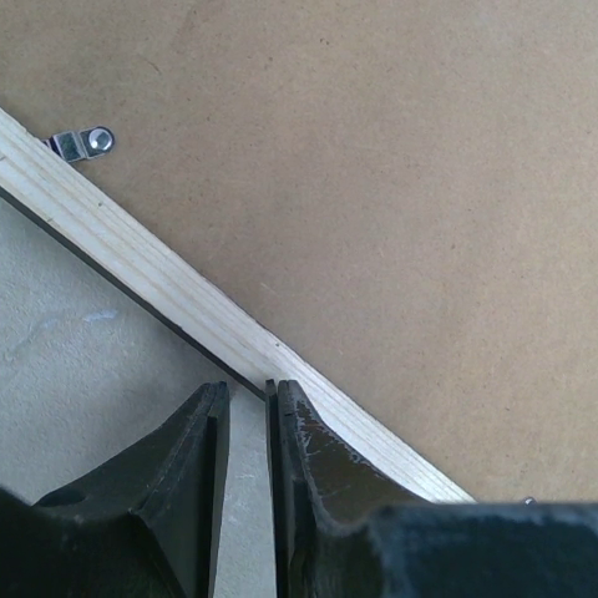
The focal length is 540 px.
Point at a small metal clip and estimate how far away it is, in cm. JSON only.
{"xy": [89, 143], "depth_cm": 14.2}
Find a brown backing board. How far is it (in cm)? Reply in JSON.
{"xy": [470, 183], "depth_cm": 19.1}
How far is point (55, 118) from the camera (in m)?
0.139
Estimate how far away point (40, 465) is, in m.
0.146
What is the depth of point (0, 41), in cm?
13.4
